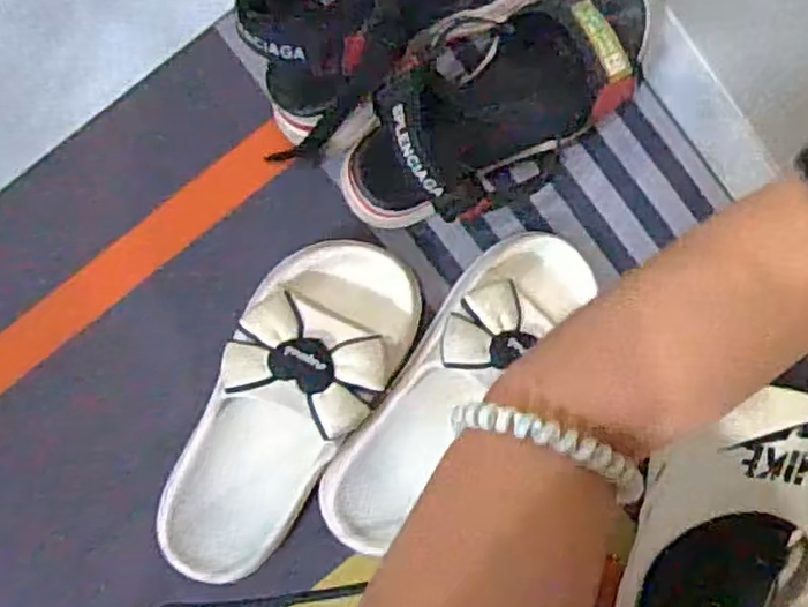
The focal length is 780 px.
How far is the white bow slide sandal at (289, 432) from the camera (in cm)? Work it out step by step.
Opposite edges: (381, 248), (178, 574)
Actual size ≈ 24.1 cm
Size in the image = √((381 - 178)² + (574 - 248)²) = 384 px
Depth = focal length × actual size / size in the image = 780 × 24.1 / 384 = 49.0 cm
